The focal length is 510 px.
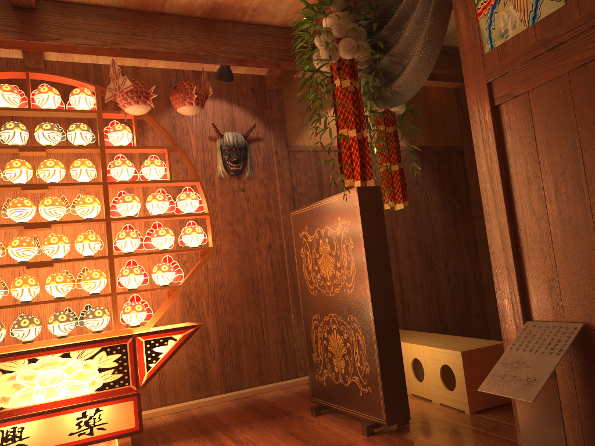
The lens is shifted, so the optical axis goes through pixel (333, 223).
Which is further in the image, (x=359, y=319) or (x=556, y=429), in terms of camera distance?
(x=359, y=319)

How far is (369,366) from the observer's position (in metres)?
2.61

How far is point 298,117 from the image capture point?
4386mm

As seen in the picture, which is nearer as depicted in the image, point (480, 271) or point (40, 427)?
point (40, 427)

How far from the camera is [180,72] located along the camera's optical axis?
400 centimetres

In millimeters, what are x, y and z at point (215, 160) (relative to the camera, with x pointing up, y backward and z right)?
(489, -4019, -920)

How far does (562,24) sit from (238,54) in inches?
85.7

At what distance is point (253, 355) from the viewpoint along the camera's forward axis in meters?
3.94

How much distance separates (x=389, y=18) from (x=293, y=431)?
2310 millimetres

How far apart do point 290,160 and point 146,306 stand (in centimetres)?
173

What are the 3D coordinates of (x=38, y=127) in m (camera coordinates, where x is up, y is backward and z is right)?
(0.55, -2.96, -1.70)

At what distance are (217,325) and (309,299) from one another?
1.07m

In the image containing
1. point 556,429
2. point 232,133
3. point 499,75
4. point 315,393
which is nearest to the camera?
point 556,429

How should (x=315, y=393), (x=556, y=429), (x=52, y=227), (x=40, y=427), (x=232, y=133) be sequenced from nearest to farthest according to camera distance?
(x=556, y=429) < (x=40, y=427) < (x=315, y=393) < (x=52, y=227) < (x=232, y=133)

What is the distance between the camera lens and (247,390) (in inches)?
150

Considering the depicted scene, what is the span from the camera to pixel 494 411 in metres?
2.72

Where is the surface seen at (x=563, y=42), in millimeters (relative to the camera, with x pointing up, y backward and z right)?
(609, -1733, 778)

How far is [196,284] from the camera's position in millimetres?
3823

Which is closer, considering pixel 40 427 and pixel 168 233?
pixel 40 427

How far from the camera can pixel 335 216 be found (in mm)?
2818

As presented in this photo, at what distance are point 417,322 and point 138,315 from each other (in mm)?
2517

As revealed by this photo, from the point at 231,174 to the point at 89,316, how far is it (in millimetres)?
1556

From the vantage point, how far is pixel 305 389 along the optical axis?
12.4 ft
